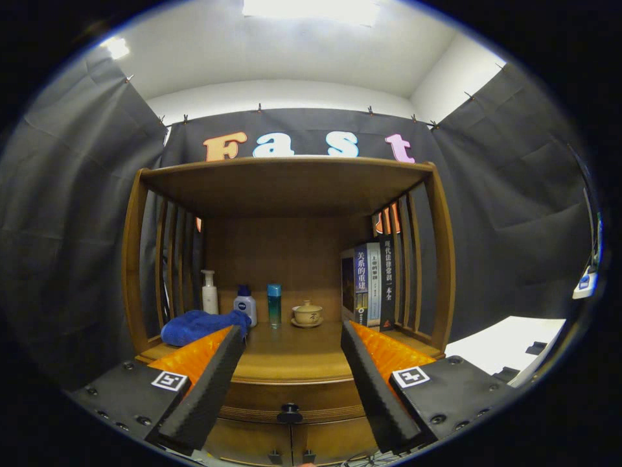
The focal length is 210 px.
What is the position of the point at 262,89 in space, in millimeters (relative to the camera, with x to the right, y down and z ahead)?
(-439, -1677, 1624)

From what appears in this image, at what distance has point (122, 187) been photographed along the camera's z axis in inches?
29.51

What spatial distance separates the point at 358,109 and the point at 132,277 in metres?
2.13

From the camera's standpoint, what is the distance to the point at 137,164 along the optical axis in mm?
873

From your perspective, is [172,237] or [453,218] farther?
[453,218]

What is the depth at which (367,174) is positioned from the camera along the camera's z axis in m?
0.38

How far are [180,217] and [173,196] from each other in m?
0.09

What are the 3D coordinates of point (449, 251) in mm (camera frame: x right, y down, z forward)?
(234, 31, 299)

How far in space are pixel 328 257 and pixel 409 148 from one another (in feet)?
3.92

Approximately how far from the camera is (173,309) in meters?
0.39

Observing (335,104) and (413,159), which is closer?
(413,159)

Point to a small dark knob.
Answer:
(290, 412)

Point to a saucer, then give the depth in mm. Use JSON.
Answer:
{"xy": [307, 323], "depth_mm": 529}

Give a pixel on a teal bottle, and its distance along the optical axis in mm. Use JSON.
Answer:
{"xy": [274, 304], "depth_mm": 543}

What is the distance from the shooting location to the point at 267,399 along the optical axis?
22.2cm

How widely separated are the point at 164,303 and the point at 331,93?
231.6cm

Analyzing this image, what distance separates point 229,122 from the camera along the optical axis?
4.054 ft

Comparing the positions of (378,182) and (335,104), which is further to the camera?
(335,104)

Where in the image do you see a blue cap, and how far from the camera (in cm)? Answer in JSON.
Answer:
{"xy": [244, 290], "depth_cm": 54.5}

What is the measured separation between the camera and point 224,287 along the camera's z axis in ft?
1.98

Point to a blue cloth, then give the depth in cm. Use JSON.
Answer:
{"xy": [200, 327], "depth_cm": 34.2}

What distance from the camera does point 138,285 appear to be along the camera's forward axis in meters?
0.28

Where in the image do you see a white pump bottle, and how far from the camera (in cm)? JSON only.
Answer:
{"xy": [209, 294], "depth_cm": 53.0}
